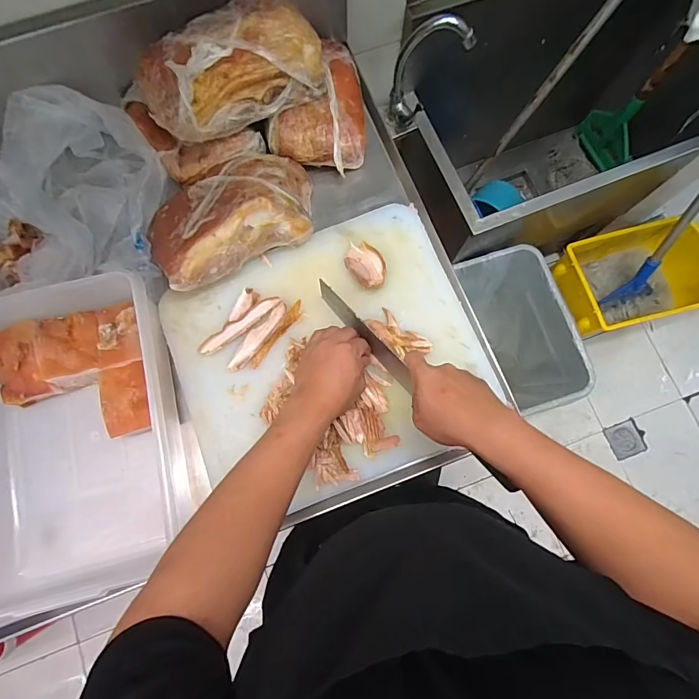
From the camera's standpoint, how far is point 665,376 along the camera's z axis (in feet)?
4.437

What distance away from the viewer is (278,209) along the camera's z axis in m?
0.522

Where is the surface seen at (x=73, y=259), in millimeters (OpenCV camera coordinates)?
(-371, -121, 549)

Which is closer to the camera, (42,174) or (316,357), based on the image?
(316,357)

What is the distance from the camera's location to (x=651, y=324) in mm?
1377

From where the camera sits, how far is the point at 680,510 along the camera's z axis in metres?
1.246

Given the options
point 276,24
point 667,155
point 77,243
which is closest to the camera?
point 276,24

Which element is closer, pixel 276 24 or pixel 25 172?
pixel 276 24

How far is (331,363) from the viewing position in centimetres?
46.0

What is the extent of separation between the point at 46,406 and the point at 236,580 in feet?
1.450

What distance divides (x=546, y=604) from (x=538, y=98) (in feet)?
3.075

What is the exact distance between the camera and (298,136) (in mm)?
586

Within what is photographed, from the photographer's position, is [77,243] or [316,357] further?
[77,243]

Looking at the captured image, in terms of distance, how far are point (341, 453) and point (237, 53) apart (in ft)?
1.680

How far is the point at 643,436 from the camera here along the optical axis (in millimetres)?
1320

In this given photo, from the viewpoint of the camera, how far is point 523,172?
1.200m

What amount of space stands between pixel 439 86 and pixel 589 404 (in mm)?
1053

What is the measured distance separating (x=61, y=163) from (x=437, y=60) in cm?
77.9

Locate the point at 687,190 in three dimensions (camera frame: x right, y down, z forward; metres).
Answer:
(1.120, -0.528, 1.352)

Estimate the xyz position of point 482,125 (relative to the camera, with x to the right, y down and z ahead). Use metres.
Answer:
(0.325, -0.548, 0.999)

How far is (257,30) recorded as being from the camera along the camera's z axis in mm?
509

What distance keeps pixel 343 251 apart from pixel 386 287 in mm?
81

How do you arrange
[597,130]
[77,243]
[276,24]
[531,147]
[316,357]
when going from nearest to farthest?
[316,357]
[276,24]
[77,243]
[597,130]
[531,147]
